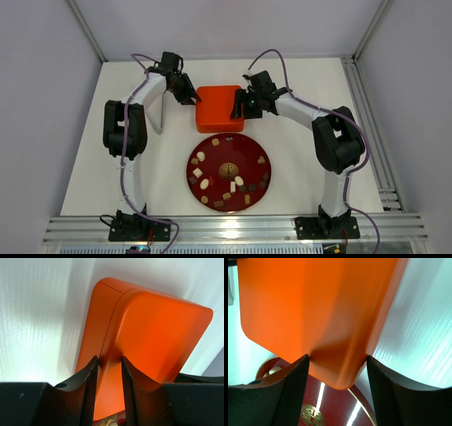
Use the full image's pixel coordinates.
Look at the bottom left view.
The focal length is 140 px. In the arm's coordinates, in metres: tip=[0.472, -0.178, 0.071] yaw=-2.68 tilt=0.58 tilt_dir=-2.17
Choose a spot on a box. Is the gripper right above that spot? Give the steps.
Box: pixel (154, 328)
Where the gripper would land: (109, 359)
Gap right in the picture: about 0.048 m
Gap up in the picture: about 0.031 m
Picture right, in the arm's axes = (cos(yaw), sin(yaw)) = (cos(-2.68), sin(-2.68)) = (-0.895, -0.445)
Picture up, in the arm's axes = (-sin(yaw), cos(yaw)) = (0.445, -0.895)
Move = gap right * picture right + gap up * picture up = 0.048 * (-0.895, -0.445) + 0.031 * (0.445, -0.895) = (-0.029, -0.049) m
Goal = tip + move = (0.472, -0.178) + (-0.029, -0.049) = (0.443, -0.227) m
Distance to move = sqrt((-0.029)^2 + (-0.049)^2) = 0.057 m
Lined up (within 0.02 m)? 0.057 >= 0.02, so no
